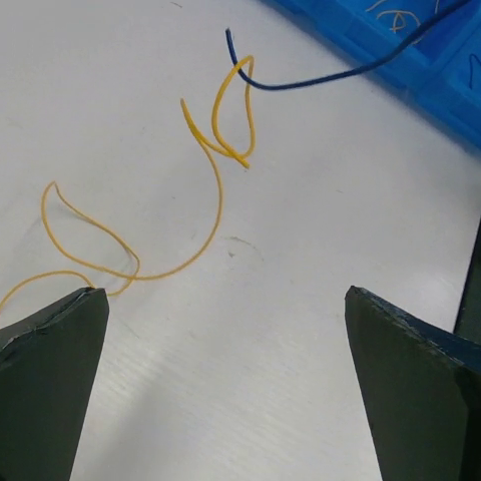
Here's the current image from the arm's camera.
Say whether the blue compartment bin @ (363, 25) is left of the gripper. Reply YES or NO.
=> NO
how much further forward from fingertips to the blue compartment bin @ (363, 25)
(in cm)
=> 40.0 centimeters
